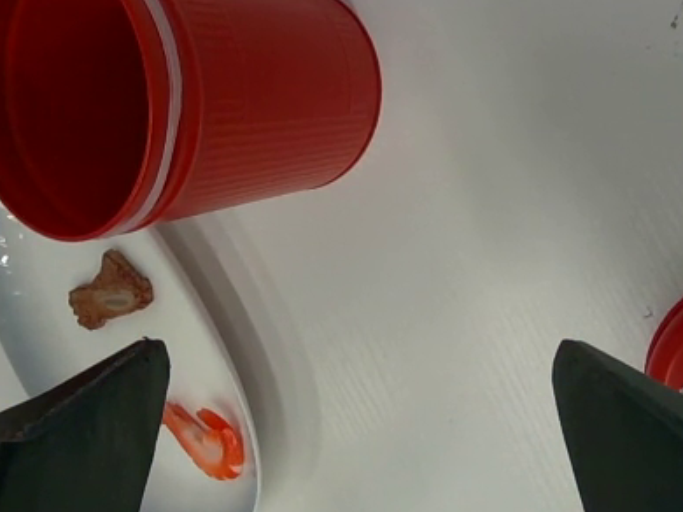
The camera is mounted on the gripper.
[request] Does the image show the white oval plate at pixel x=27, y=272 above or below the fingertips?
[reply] above
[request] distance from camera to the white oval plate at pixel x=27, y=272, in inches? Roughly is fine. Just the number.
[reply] 20
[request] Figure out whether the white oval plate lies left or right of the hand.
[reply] left
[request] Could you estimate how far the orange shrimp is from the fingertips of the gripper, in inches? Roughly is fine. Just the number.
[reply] 12
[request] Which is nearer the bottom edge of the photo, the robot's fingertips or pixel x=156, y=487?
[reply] pixel x=156, y=487
